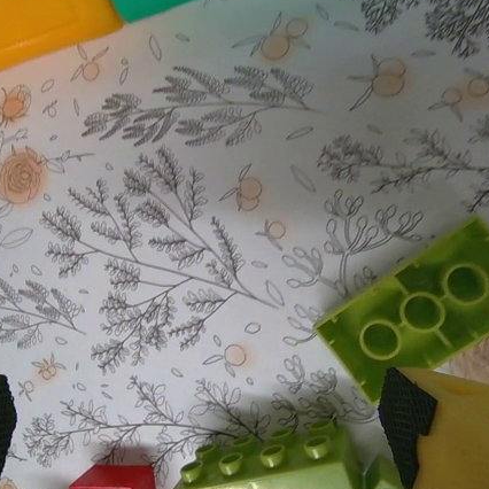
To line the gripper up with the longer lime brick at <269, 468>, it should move 2.6 cm to the right and 6.9 cm down.
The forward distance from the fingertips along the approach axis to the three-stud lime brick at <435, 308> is 4.9 cm.
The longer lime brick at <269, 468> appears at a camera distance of 15.2 cm.
